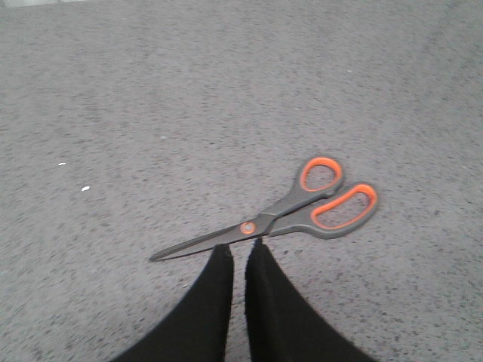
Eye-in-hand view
gripper tip distance to the scissors - 201 mm
